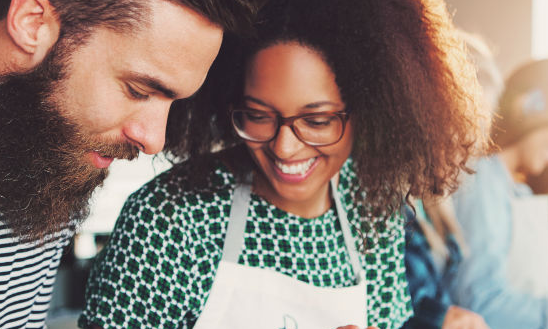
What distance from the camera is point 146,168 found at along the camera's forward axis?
3.56 meters

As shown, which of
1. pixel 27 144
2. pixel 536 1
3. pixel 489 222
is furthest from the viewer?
pixel 536 1

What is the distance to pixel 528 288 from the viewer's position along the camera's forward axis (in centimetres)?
248

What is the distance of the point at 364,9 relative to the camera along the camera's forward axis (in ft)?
4.68

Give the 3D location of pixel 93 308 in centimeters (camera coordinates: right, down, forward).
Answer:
(-26, 21, 130)

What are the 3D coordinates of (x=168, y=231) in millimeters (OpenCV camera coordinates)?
(-161, 102, 1359)

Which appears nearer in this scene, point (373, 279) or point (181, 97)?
point (181, 97)

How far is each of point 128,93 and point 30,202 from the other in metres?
0.19

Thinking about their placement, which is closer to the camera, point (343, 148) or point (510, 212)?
point (343, 148)

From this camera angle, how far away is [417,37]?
149cm

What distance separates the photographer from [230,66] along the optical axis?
146cm

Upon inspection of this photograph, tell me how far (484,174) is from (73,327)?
4.98 feet

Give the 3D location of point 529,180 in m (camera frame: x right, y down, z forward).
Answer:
(0.81, 0.05, 2.84)

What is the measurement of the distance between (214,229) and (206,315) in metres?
0.14

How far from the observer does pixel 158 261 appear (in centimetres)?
134

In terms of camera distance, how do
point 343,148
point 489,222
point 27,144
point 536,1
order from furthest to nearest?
point 536,1
point 489,222
point 343,148
point 27,144

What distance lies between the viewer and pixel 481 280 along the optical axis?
93.1 inches

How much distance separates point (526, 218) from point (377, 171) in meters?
1.05

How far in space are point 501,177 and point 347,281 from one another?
104 cm

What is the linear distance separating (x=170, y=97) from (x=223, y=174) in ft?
1.16

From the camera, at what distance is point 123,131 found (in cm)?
113

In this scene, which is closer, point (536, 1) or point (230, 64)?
point (230, 64)

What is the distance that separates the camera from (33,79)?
3.56 feet
